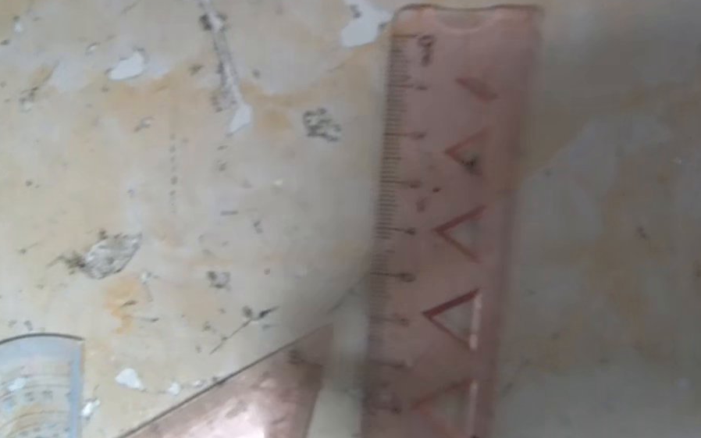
1. Kindly provide the distance between point (x=389, y=201) and point (x=663, y=146). (Unit: inches) Tell me briefly.
About 2.3 inches, straight-line.
2. How far does the camera sit from point (x=185, y=243) in inches? Tell me briefly.
Estimated at 5.2 inches.
3. How much distance separates the camera from point (x=663, y=146) in inches? Tell me briefly.
Looks like 4.7 inches.
